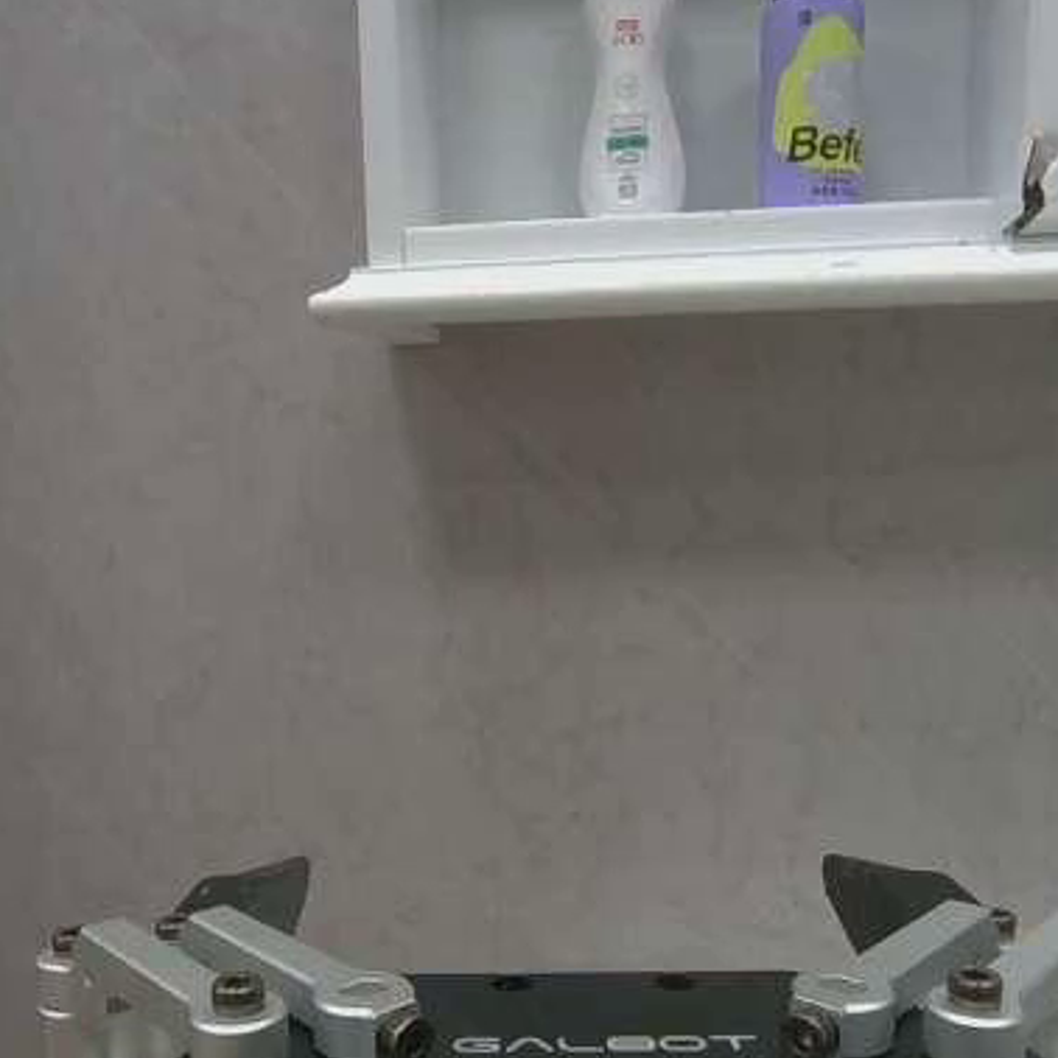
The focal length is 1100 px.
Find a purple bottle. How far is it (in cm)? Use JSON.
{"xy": [821, 82], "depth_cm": 47.9}
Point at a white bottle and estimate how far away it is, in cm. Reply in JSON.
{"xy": [633, 85], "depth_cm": 50.3}
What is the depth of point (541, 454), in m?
0.60
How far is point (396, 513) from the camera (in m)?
0.62
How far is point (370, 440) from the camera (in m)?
0.61
